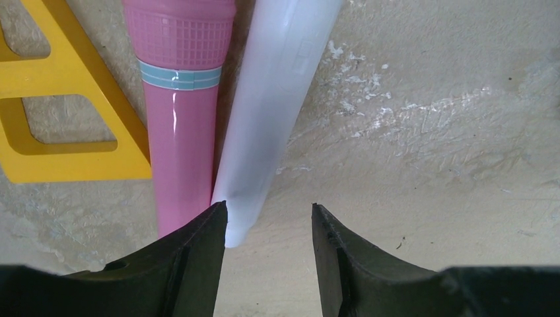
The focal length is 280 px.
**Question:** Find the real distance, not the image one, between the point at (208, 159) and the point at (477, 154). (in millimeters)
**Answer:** 159 mm

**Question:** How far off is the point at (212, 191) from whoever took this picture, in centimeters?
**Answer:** 16.8 cm

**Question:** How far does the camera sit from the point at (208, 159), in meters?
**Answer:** 0.152 m

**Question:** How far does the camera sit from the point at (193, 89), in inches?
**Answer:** 4.9 in

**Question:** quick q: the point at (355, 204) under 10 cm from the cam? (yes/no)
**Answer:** no

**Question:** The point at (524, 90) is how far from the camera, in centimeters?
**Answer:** 15.0 cm

